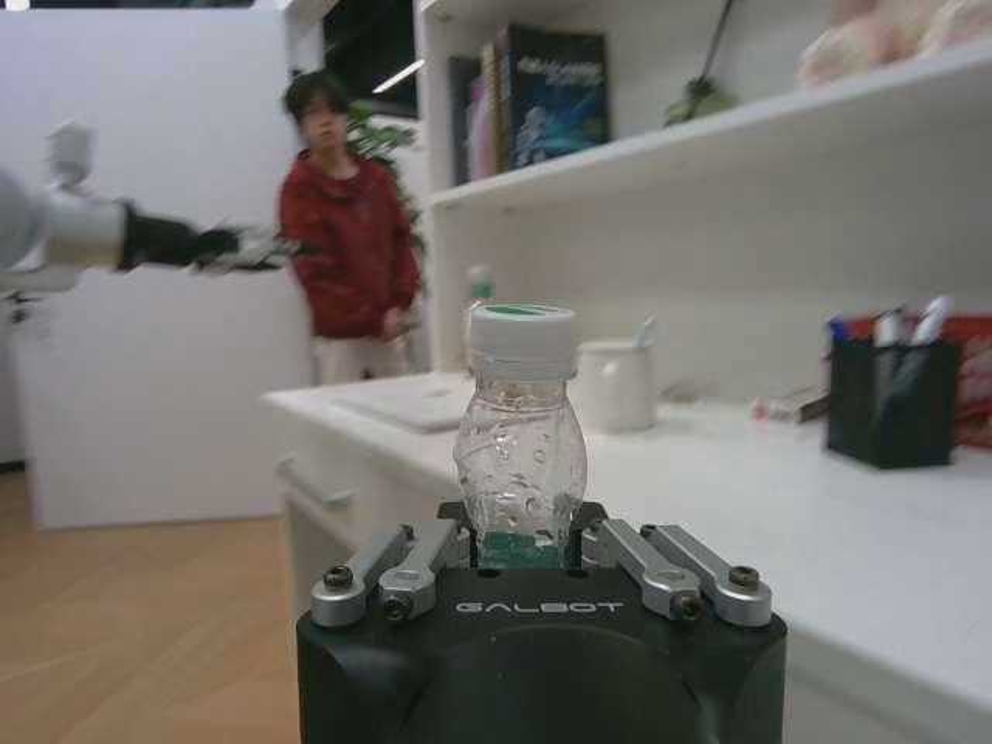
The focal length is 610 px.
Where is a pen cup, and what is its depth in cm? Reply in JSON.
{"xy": [893, 394], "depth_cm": 50.3}
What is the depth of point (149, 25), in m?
2.10
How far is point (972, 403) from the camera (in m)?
0.59
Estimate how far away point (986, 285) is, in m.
0.66
